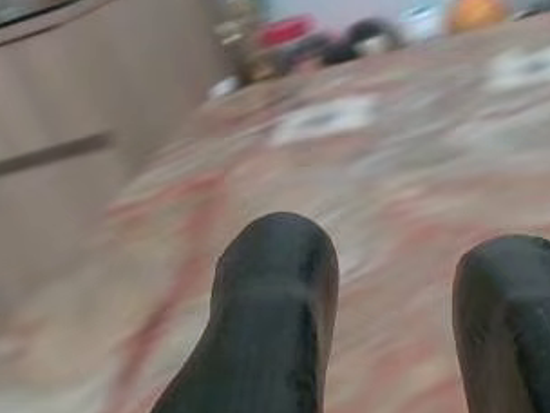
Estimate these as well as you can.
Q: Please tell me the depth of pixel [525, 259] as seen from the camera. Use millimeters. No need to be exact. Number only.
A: 90
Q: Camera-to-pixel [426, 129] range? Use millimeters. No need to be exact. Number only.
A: 643
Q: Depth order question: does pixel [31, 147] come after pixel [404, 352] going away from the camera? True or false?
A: True.
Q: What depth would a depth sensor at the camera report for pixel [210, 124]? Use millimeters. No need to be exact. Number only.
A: 868
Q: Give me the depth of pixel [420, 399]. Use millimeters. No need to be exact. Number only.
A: 340
